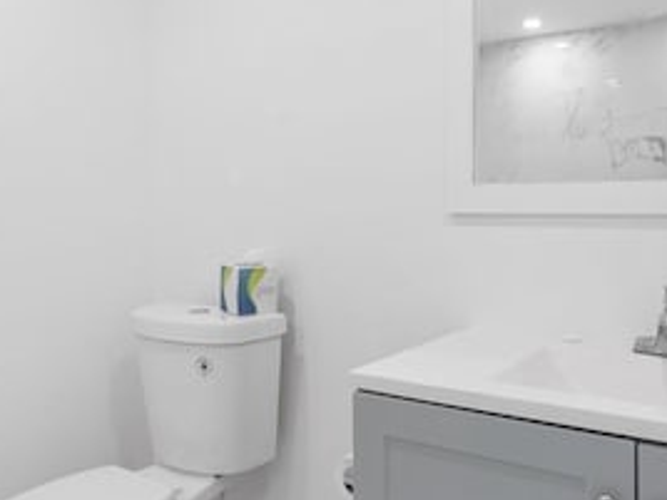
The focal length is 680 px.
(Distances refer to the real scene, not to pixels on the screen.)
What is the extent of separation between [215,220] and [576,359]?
1.14 m

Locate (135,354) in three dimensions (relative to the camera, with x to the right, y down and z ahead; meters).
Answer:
(-0.59, 0.31, 2.20)

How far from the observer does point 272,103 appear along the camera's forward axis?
1.87 meters

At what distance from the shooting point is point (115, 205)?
6.94ft

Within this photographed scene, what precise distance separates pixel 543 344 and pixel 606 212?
291 millimetres

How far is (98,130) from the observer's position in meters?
2.06

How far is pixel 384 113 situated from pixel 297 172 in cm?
31

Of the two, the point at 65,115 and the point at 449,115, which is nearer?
the point at 449,115

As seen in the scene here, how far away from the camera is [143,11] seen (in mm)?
2155

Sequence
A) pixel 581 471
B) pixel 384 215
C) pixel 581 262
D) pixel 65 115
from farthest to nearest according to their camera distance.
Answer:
pixel 65 115
pixel 384 215
pixel 581 262
pixel 581 471

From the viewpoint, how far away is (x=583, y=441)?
91cm

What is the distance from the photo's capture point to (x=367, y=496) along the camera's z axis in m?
1.15

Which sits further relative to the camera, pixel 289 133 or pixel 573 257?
pixel 289 133

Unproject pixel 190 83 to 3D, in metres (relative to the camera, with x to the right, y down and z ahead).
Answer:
(-0.42, -0.51, 2.07)

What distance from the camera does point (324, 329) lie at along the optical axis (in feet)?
5.91

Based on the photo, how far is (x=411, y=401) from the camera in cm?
109

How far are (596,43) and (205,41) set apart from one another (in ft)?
3.82

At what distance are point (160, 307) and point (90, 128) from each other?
56 centimetres

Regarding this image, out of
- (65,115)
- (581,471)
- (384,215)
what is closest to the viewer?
(581,471)

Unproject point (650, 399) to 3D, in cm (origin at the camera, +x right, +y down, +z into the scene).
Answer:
(56, 26, 116)

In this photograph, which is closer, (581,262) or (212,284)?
(581,262)

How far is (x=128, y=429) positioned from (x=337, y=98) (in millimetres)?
1204

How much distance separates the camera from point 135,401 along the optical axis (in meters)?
2.21
